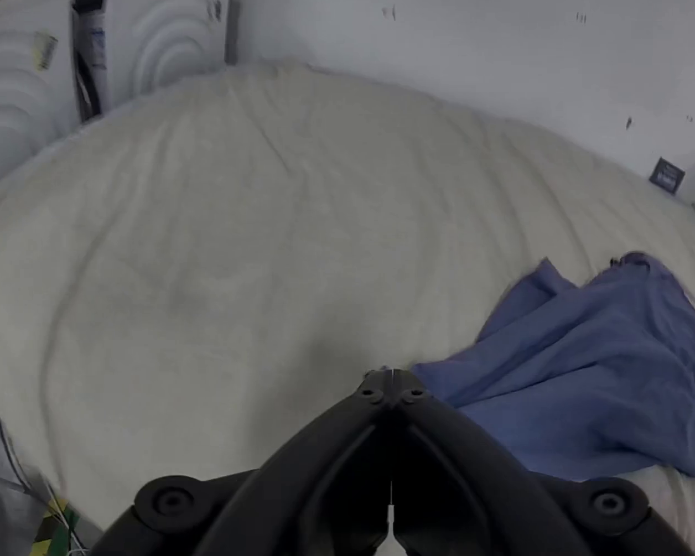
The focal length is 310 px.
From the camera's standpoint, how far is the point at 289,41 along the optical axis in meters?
0.971

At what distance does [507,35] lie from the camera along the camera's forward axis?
0.727 meters

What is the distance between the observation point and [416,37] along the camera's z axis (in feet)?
2.748

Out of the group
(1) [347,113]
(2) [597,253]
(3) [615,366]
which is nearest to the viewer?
(3) [615,366]

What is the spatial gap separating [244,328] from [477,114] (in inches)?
35.53

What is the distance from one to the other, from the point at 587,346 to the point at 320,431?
0.292m

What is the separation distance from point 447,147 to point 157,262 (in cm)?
53.0

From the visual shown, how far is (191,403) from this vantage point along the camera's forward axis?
0.676 feet

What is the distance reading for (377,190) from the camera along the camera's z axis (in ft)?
1.342

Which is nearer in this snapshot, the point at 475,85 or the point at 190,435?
the point at 190,435

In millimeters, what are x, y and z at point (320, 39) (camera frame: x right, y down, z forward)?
(-129, -870, 939)

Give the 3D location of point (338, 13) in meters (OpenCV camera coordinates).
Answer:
(-0.064, -0.930, 0.851)

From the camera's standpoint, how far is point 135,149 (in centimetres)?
41.5

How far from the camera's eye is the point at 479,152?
0.567 metres

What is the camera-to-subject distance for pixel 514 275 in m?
0.330

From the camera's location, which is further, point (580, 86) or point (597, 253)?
point (580, 86)

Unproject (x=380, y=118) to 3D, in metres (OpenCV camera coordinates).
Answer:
(0.065, -0.342, 0.613)

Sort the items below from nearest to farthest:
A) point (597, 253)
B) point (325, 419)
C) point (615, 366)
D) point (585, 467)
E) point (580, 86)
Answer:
point (325, 419), point (585, 467), point (615, 366), point (597, 253), point (580, 86)

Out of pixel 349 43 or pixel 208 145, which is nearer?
pixel 208 145

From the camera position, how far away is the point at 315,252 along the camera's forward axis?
319 mm

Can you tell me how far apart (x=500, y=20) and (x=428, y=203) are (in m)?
0.873

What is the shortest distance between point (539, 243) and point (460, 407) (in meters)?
0.284
